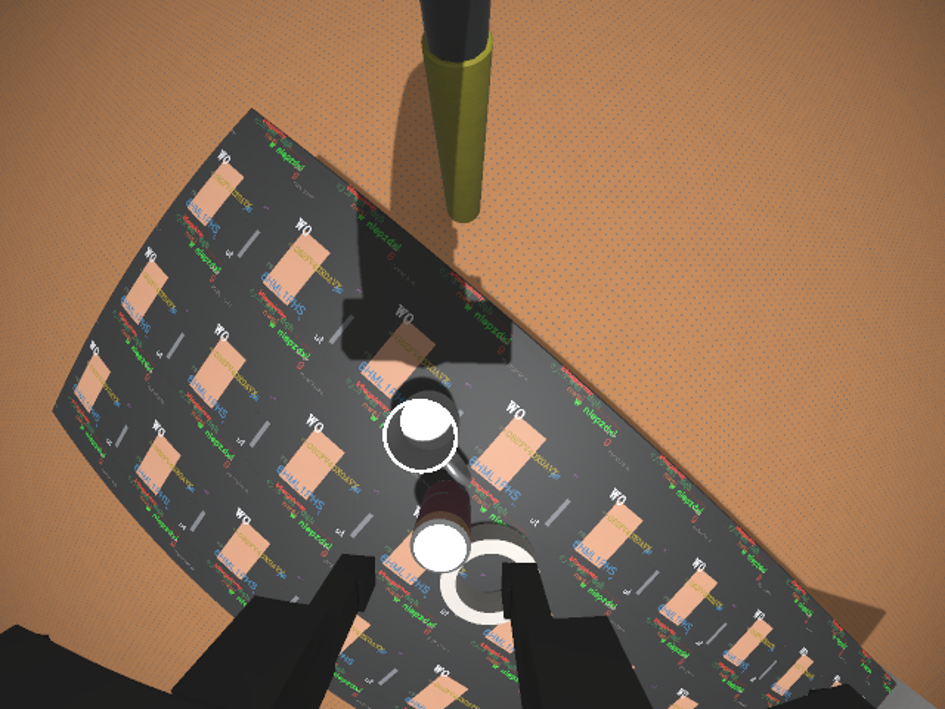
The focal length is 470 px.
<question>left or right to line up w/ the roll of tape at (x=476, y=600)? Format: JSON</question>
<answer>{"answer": "right"}</answer>
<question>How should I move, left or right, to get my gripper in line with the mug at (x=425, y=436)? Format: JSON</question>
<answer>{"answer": "left"}</answer>
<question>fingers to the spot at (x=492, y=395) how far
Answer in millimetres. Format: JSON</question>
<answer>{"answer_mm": 382}</answer>
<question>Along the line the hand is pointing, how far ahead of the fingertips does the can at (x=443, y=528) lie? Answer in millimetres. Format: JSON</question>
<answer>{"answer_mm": 246}</answer>
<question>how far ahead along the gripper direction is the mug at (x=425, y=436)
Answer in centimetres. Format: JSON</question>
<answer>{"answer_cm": 38}</answer>
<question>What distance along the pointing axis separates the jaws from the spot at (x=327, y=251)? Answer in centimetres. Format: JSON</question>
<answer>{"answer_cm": 38}</answer>
